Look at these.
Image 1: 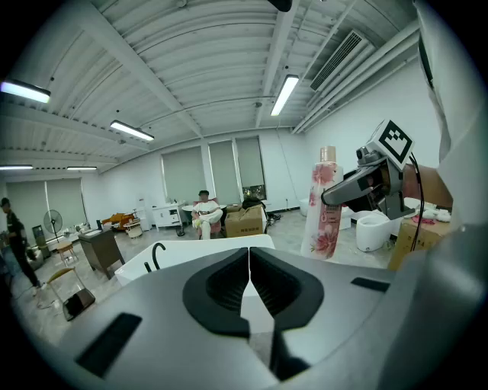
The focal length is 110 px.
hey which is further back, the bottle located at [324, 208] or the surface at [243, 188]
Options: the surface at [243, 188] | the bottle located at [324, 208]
the surface at [243, 188]
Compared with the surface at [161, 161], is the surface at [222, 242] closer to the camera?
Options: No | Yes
Yes
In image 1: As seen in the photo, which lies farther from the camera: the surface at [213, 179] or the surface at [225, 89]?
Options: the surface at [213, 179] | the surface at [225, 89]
the surface at [213, 179]
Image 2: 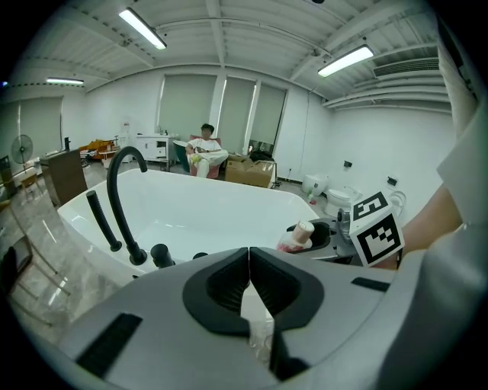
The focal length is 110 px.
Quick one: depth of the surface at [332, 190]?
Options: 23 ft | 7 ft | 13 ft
7 ft
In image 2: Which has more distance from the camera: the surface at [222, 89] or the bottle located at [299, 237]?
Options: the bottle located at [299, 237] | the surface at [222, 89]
the surface at [222, 89]
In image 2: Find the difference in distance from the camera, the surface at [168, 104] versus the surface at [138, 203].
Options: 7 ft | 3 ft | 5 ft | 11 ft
5 ft
